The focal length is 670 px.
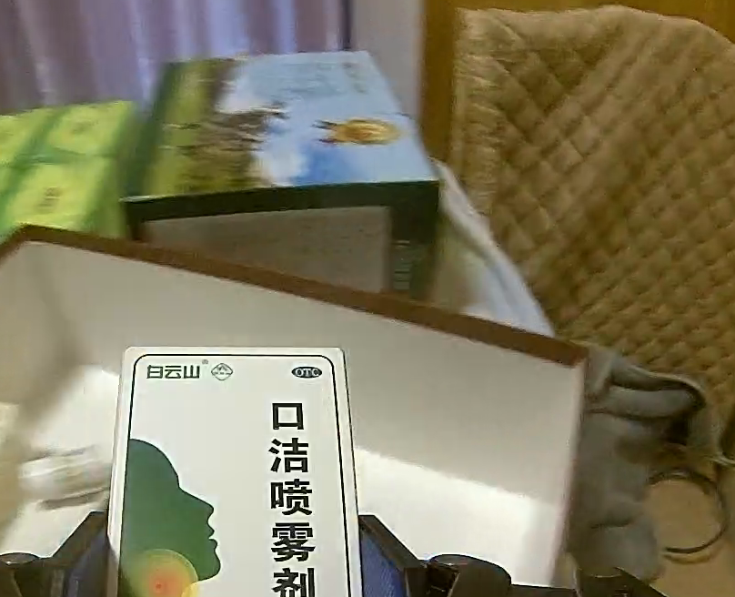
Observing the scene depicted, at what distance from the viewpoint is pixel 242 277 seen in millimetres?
354

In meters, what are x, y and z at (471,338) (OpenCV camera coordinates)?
(0.050, 0.018, 0.327)

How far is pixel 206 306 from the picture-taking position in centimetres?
37.2

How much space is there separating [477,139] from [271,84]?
0.615 feet

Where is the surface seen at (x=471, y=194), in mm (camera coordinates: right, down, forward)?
(99, -97, 630)

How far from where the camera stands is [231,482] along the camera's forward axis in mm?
122

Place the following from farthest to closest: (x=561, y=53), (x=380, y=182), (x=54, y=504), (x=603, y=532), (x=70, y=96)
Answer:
(x=70, y=96)
(x=603, y=532)
(x=561, y=53)
(x=380, y=182)
(x=54, y=504)

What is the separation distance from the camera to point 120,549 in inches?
4.35

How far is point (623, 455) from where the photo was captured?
0.719 m

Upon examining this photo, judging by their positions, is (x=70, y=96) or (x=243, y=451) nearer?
(x=243, y=451)

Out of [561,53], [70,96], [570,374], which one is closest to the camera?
[570,374]

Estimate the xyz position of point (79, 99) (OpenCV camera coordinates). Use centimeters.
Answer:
(-63.4, -46.8, 140.9)

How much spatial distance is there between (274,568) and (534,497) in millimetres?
292

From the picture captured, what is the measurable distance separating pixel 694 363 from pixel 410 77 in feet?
1.468

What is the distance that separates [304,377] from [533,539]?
0.245 metres

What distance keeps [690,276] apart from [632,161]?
0.509ft

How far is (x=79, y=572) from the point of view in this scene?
0.096 meters

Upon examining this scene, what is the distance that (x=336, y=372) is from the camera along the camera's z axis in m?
0.140

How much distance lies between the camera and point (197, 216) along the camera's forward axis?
407 mm

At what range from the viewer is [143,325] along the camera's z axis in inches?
15.79

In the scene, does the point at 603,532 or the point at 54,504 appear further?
the point at 603,532

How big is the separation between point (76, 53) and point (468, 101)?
111.7cm

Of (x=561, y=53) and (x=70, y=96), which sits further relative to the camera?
(x=70, y=96)
